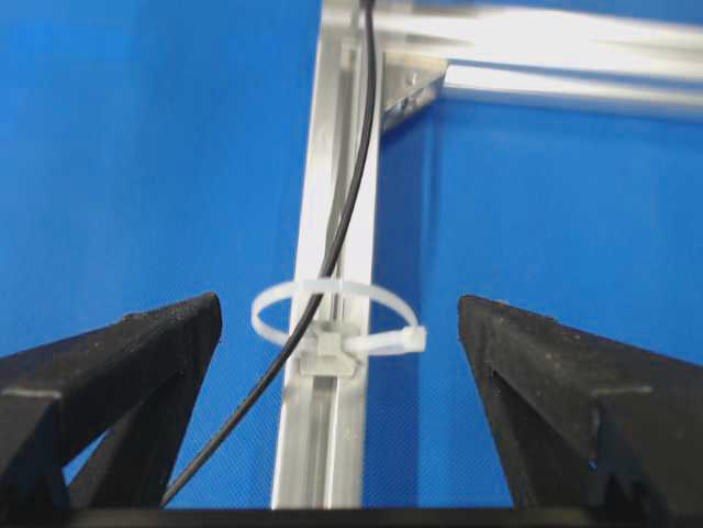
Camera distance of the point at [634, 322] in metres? Approx. 0.293 m
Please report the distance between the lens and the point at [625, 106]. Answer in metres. Approx. 0.329 m
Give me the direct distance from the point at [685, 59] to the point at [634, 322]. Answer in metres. Approx. 0.123 m
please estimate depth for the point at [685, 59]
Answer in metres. Approx. 0.318 m
